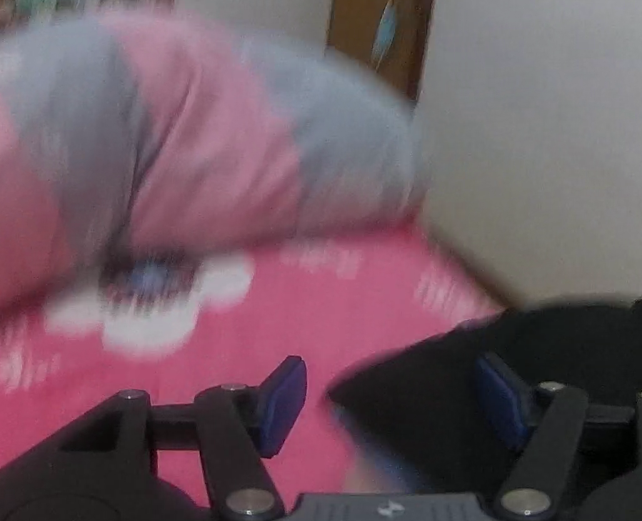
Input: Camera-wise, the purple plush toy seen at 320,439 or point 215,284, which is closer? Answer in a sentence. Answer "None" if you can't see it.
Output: None
